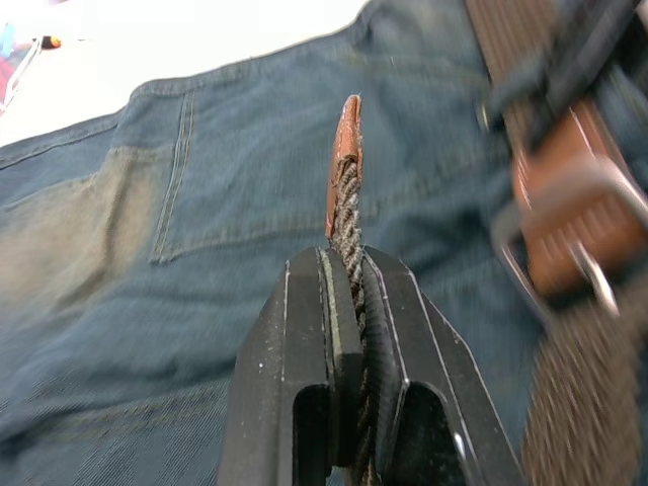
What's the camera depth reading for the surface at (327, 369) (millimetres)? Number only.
60
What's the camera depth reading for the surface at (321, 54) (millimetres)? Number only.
288
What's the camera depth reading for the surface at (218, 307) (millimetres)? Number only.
198
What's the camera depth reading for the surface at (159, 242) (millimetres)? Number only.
242
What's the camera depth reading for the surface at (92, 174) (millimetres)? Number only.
306
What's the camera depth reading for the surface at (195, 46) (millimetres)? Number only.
380
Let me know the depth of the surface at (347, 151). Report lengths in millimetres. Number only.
94
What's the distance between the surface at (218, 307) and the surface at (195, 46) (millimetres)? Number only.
293
